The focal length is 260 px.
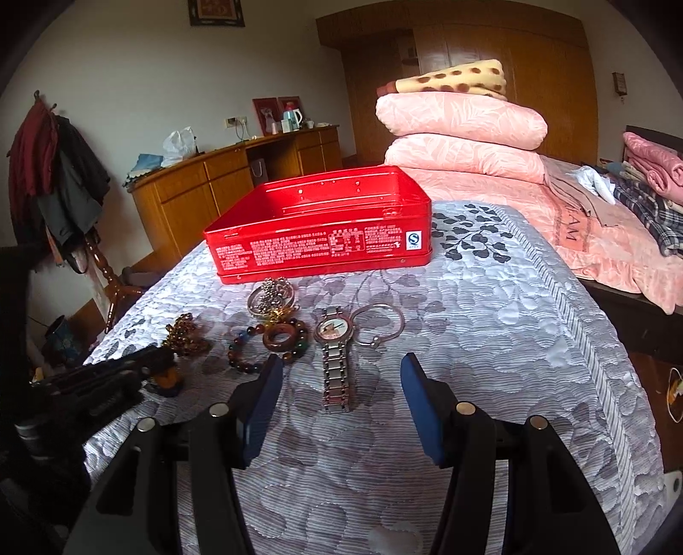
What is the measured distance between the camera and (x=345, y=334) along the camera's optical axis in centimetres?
19.5

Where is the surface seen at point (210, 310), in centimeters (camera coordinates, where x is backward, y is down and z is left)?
(-25.5, 2.0, 14.0)

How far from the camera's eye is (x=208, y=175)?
145.7cm

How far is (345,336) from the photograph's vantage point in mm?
194

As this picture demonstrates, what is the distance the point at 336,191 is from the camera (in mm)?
443

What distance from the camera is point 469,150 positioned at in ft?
2.501

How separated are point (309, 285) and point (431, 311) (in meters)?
0.124

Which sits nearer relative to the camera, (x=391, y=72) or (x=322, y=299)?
(x=322, y=299)

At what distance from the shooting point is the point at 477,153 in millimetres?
752

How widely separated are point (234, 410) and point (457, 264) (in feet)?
0.832

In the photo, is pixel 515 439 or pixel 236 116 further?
pixel 236 116

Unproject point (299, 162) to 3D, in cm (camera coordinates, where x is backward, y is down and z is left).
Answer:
(-221.2, -119.5, 39.7)

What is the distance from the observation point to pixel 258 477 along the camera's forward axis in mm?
115

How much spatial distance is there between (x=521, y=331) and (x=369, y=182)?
0.354 metres

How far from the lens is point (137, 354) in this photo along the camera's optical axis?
146mm

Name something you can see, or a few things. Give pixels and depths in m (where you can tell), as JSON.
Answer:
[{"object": "amber bead necklace", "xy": [184, 333]}, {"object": "open red tin", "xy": [320, 231], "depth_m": 0.250}, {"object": "steel watch", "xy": [335, 363], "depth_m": 0.175}, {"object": "spotted blanket", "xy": [453, 81], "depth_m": 0.674}, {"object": "coat stand", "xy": [104, 269]}, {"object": "thin silver bangle", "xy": [378, 325]}]

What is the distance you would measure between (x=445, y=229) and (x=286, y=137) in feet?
7.063
